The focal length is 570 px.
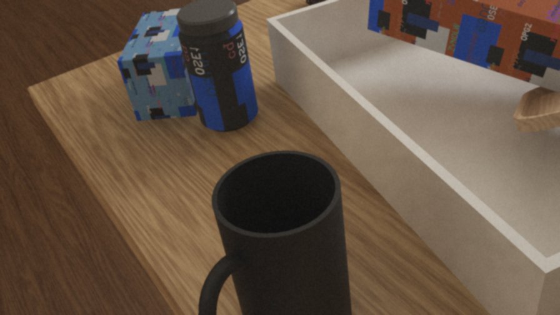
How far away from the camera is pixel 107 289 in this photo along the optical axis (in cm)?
146.1

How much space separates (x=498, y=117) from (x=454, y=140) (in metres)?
0.056

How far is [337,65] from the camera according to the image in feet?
2.139

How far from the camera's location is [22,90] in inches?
94.50

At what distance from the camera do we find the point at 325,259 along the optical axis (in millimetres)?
317

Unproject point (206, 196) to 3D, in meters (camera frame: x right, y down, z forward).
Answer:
(-0.065, 0.035, 0.505)

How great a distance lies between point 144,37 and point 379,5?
251 mm

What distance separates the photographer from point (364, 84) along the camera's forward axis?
61.2cm

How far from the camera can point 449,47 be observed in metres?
0.539

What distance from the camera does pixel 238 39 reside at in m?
0.528

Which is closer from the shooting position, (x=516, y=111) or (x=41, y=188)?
(x=516, y=111)

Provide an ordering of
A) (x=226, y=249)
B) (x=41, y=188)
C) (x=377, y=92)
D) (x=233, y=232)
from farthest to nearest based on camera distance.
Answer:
(x=41, y=188) > (x=377, y=92) > (x=226, y=249) > (x=233, y=232)

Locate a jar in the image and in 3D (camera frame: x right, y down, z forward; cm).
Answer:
(217, 64), at (-5.8, -8.7, 52.7)

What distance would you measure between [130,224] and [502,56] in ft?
1.191

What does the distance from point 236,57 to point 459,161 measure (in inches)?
8.79

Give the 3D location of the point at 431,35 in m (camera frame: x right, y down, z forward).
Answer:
(0.145, -0.116, 0.542)

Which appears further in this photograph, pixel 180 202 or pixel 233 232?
pixel 180 202

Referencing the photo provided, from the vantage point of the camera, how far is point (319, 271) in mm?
319

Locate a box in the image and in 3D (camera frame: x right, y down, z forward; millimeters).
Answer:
(157,69), at (-125, -90, 579)
